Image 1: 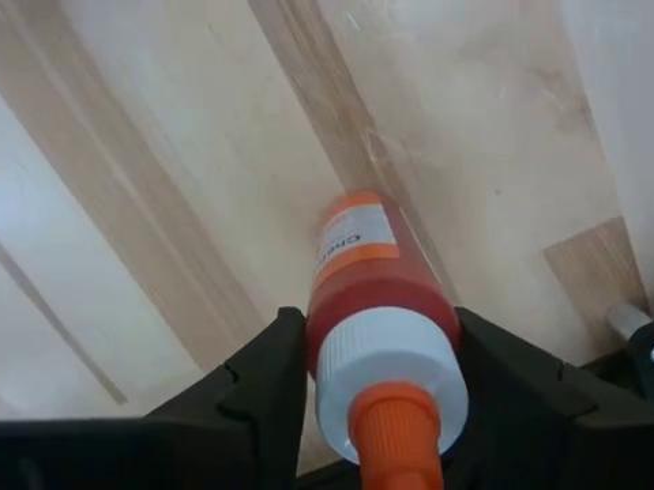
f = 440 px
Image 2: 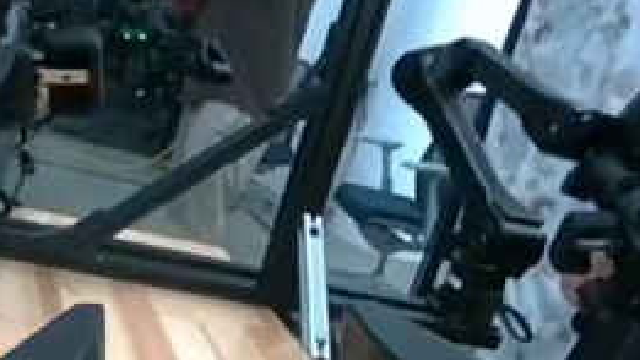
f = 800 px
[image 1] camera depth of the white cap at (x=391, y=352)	7.4 centimetres
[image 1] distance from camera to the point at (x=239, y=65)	14.8 centimetres
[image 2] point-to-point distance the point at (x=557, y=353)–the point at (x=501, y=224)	189.5 centimetres
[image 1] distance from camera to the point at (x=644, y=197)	15.8 centimetres
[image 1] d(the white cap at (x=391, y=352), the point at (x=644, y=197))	13.9 centimetres
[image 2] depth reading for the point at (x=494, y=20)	387.4 centimetres
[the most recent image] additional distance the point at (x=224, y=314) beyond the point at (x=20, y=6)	24.7 centimetres
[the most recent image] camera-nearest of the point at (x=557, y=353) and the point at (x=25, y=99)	the point at (x=25, y=99)
